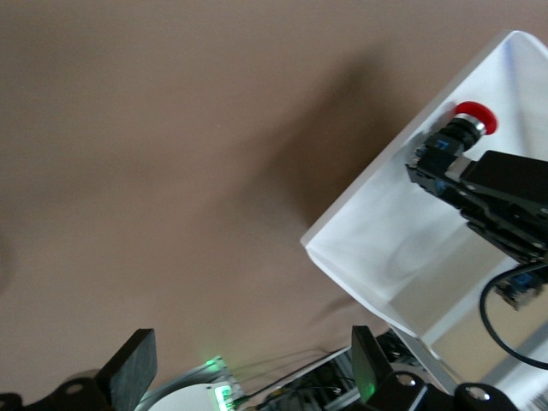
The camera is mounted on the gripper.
front-most of the spot at pixel x=493, y=175, the spot at pixel x=354, y=160 = the spot at pixel x=493, y=175
the spot at pixel x=265, y=87 depth value = 36.1 centimeters
true distance the spot at pixel x=372, y=68 to the spot at pixel x=493, y=175 = 21.6 centimeters
depth diff the spot at pixel x=463, y=276 - the spot at pixel x=491, y=230 = 10.5 centimeters
the spot at pixel x=265, y=87–the spot at pixel x=491, y=230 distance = 26.2 centimeters
the spot at pixel x=75, y=123 or the spot at pixel x=372, y=68 in front = the spot at pixel x=75, y=123
